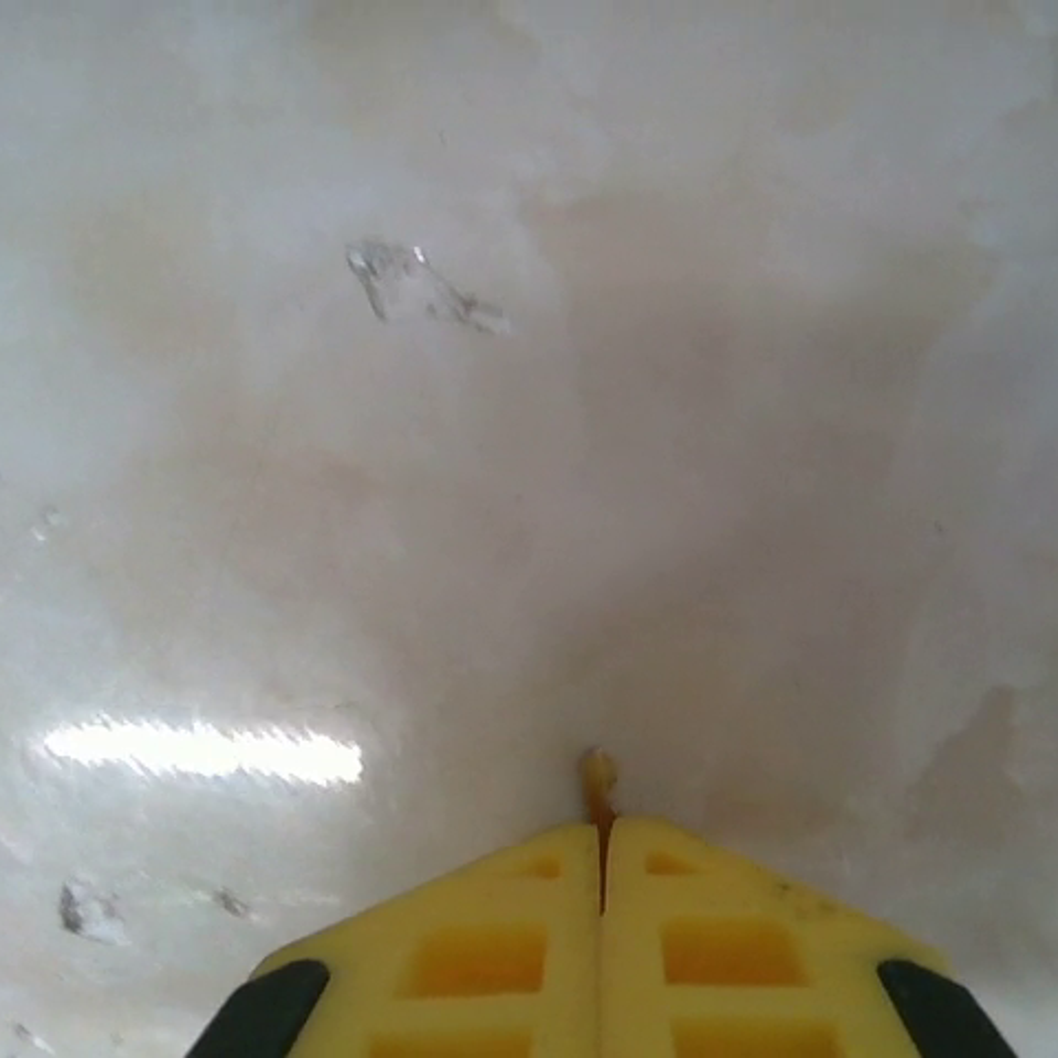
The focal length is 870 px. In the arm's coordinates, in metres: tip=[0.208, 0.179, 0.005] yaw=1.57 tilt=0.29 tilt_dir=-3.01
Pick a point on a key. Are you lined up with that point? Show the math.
Key: at (596, 774)
Spot straight below the gripper: (605, 864)
Error right in the image ~ -0.001 m
Error up in the image ~ 0.010 m
Image right, in the arm's axes = (cos(yaw), sin(yaw)) = (cos(1.57), sin(1.57)) = (0.001, 1.000)
Image up, in the arm's axes = (-sin(yaw), cos(yaw)) = (-1.000, 0.001)
Move = error right * image right + error up * image up = -0.001 * (0.001, 1.000) + 0.010 * (-1.000, 0.001) = (-0.010, -0.001) m
Goal = tip + move = (0.208, 0.179) + (-0.010, -0.001) = (0.198, 0.178) m
Distance to move = sqrt((-0.010)**2 + (-0.001)**2) = 0.010 m
Lined up (within 0.02 m)? 0.010 < 0.02, so yes
